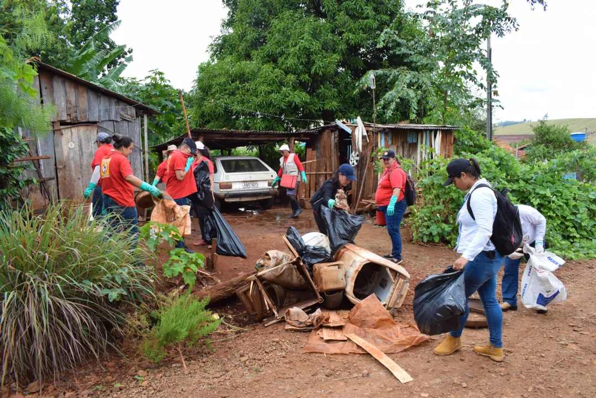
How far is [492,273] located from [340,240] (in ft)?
6.62

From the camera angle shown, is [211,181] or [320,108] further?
[320,108]

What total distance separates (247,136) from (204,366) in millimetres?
8911

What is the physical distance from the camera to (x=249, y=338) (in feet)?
13.2

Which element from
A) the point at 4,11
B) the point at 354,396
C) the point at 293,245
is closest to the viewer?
the point at 354,396

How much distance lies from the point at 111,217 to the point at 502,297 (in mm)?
4600

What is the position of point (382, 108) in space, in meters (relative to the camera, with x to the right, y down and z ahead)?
(3.00, -3.21, 14.69)

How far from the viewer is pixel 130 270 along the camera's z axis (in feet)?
12.7

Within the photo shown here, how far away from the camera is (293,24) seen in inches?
564

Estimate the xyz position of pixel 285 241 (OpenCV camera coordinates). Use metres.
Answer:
(-0.14, 0.50, 4.85)

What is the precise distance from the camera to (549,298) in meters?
4.32

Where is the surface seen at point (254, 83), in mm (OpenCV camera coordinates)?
(-1424, -3807, 13680)

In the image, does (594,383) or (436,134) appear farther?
(436,134)

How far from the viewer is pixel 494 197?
3193 millimetres

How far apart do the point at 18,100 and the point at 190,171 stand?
221 centimetres

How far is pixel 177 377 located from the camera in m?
3.35

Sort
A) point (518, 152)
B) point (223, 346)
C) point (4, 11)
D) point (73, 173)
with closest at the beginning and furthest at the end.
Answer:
point (223, 346) → point (4, 11) → point (73, 173) → point (518, 152)

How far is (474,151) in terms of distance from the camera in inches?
506

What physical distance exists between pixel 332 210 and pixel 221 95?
999cm

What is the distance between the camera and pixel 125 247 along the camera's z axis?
3.99 m

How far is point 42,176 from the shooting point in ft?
25.3

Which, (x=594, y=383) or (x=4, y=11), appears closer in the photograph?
(x=594, y=383)

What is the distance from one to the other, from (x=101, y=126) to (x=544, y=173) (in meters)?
8.67
